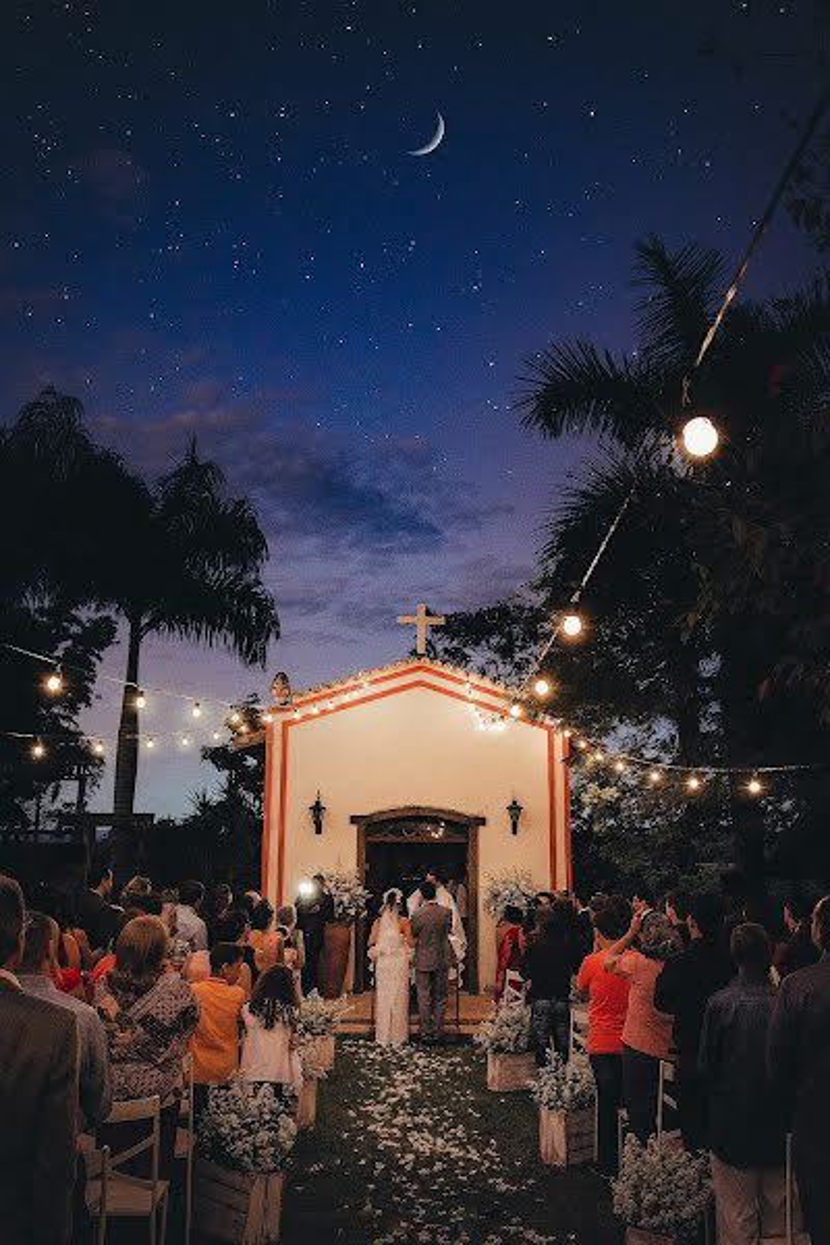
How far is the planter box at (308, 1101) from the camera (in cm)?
868.8
